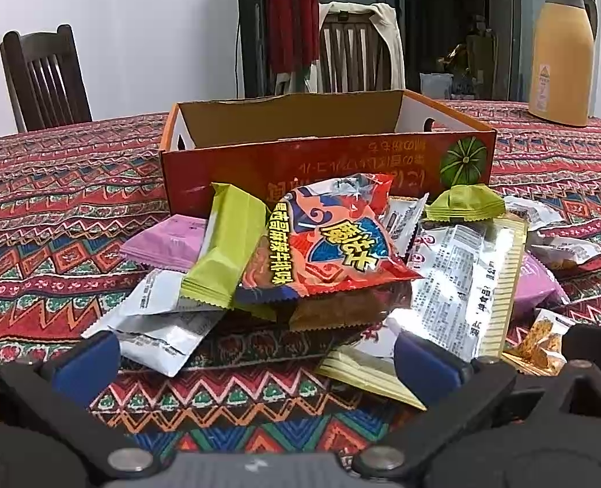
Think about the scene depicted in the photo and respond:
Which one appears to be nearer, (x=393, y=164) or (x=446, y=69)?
(x=393, y=164)

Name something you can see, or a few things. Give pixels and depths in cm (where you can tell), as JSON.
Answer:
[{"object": "red chips bag", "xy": [333, 247], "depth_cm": 25.8}, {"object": "green wafer bar", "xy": [223, 247], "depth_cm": 25.8}, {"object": "long silver packet", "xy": [465, 293], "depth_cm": 24.2}, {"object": "open orange cardboard box", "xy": [327, 172]}]

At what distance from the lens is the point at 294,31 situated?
1.549 meters

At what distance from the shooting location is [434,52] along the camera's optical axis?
357.7 centimetres

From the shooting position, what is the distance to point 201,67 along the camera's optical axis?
1900 mm

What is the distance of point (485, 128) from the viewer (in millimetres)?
407

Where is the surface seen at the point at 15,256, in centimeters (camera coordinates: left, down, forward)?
(25.3, 1.4, 32.6)

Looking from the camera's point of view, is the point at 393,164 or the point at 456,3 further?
the point at 456,3

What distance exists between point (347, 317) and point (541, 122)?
74.3 cm

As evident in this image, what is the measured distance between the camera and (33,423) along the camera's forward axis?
0.220 ft

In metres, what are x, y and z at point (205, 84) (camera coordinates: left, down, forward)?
(0.449, -0.770, 1.946)

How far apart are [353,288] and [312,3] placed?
5.238 ft

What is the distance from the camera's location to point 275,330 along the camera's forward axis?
10.18 inches

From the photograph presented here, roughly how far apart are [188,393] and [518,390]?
0.175 metres

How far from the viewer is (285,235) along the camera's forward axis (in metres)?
0.272

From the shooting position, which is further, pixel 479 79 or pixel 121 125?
pixel 479 79

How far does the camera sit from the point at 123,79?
1.775 metres

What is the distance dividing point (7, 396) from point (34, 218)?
1.291ft
